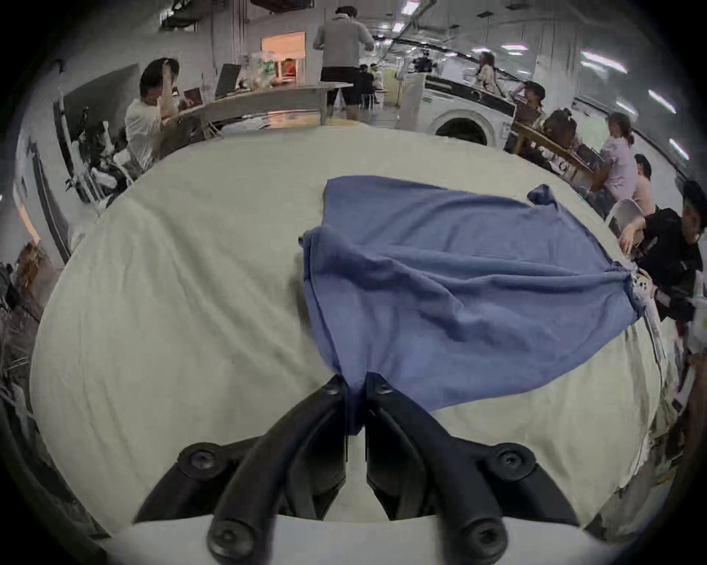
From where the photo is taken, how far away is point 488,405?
12.9cm

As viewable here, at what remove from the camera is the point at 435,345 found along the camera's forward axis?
15.3 centimetres

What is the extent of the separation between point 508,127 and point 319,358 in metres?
1.49

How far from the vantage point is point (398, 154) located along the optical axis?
0.43 metres

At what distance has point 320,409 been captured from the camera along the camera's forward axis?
7.4cm

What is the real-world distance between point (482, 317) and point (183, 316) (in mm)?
277

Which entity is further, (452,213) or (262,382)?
(452,213)

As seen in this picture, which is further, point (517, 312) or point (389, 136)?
point (389, 136)

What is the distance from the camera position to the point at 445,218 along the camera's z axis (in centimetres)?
24.8

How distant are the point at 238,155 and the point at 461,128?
1.15 meters

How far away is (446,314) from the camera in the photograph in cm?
16.1

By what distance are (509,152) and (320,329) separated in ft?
5.17

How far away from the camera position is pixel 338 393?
8.6 centimetres

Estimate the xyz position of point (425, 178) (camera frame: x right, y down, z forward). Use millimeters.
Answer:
(135, -198, 348)

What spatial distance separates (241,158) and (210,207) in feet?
0.77

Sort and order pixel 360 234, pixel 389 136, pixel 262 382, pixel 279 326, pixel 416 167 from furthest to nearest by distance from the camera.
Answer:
pixel 389 136
pixel 416 167
pixel 360 234
pixel 279 326
pixel 262 382

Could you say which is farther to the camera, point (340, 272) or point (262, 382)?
point (340, 272)

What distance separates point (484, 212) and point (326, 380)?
1.000 feet

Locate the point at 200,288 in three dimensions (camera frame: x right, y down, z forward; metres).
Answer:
(-0.157, 0.006, 0.178)

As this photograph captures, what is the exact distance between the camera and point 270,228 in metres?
0.23

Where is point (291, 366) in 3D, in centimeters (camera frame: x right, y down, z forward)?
(-4.7, 6.3, 14.6)

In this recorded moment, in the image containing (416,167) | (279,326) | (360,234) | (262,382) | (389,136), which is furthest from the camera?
(389,136)

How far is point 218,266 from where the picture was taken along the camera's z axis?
196mm
